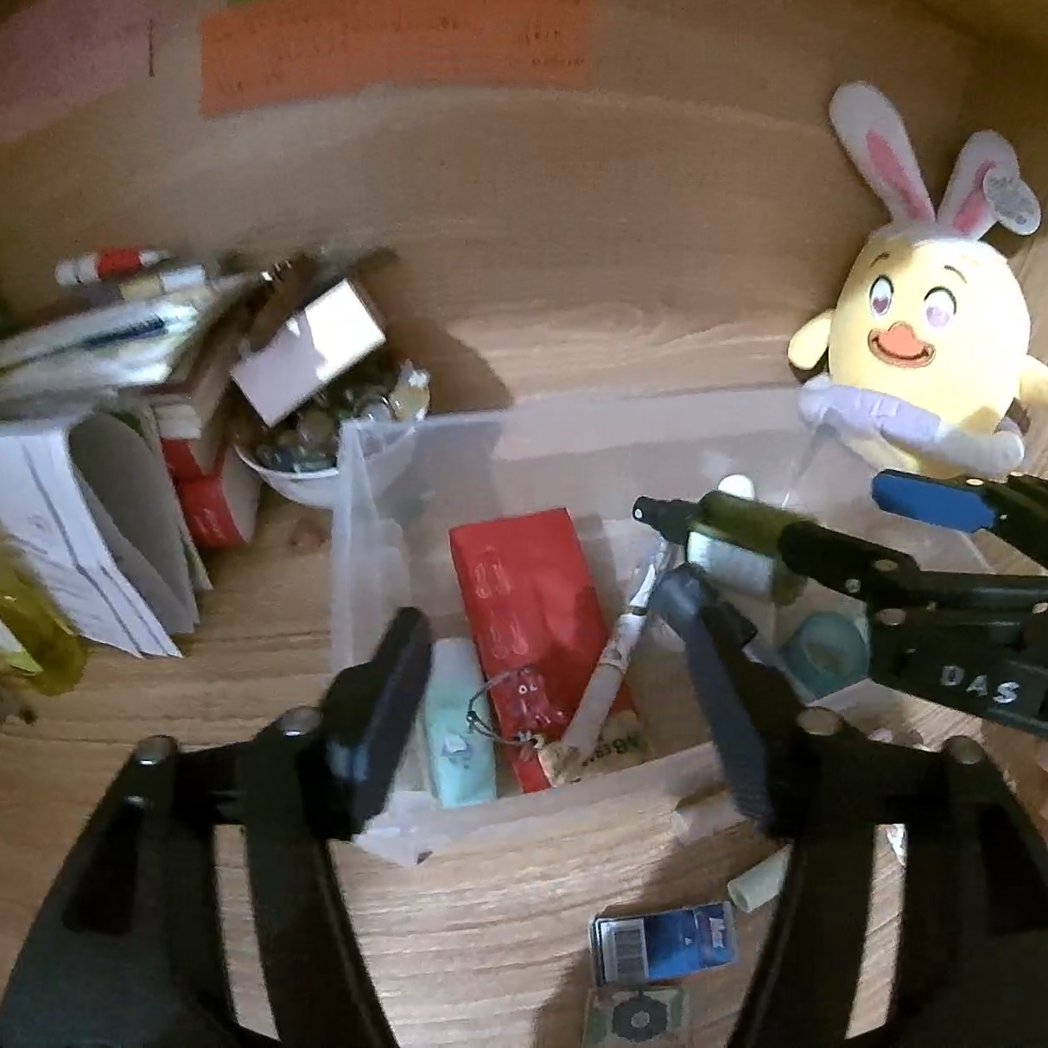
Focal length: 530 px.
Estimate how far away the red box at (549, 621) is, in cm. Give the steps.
Actual span ≈ 5.4 cm
Edges: (474, 642), (600, 607)
Span in pixels = sqrt((600 - 474)^2 + (642 - 607)^2) = 131 px
Depth = focal length * actual span / span in pixels = 530 * 5.4 / 131 = 21.8 cm
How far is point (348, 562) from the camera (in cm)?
15.9
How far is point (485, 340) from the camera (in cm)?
32.2
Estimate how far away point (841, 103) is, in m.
0.246
